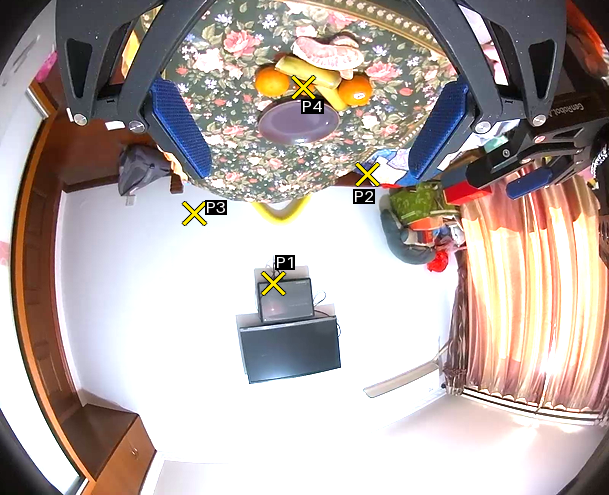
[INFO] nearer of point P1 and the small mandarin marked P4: The small mandarin marked P4
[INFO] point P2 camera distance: 129.0 cm
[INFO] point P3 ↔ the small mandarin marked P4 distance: 153.5 cm
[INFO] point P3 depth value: 163.3 cm
